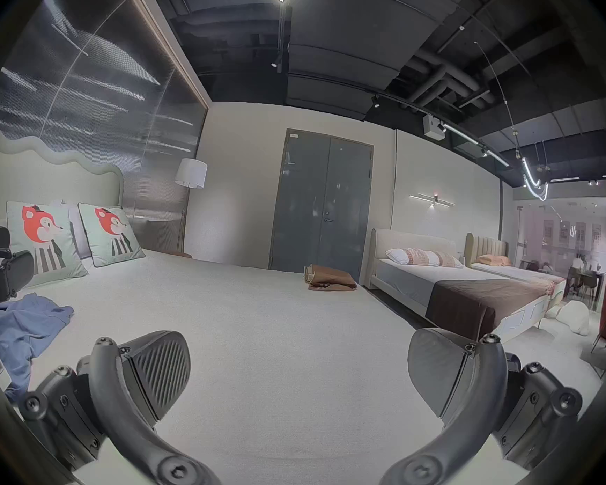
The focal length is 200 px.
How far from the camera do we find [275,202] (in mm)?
2863

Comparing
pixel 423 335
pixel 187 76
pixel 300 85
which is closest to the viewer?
pixel 423 335

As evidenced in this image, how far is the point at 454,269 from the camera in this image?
2372mm

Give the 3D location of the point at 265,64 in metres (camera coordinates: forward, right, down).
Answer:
(2.524, -0.672, -3.146)

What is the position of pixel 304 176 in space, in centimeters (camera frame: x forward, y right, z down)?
(287.3, 2.9, -99.5)

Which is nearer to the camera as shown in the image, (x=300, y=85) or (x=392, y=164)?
(x=300, y=85)

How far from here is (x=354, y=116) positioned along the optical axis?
9.121ft

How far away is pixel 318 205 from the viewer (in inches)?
115.70

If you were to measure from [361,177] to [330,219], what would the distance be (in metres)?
0.855

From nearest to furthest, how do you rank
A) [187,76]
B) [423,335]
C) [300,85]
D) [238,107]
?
[423,335]
[187,76]
[300,85]
[238,107]

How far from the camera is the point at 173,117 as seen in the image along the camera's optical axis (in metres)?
1.787

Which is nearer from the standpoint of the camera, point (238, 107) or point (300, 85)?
point (300, 85)

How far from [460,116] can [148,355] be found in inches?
208.12

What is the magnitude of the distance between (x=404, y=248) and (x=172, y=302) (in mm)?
3074

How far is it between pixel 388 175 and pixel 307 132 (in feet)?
4.961

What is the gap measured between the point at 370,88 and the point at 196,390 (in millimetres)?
3062

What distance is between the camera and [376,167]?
9.736 ft

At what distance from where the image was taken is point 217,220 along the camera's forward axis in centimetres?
276.6

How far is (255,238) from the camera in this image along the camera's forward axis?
286.5cm

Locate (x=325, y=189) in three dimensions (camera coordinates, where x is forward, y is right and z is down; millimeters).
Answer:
(2924, 337, -808)

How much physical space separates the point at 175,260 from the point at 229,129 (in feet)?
8.109

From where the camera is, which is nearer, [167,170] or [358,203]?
[167,170]

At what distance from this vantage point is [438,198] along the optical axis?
10.227 feet
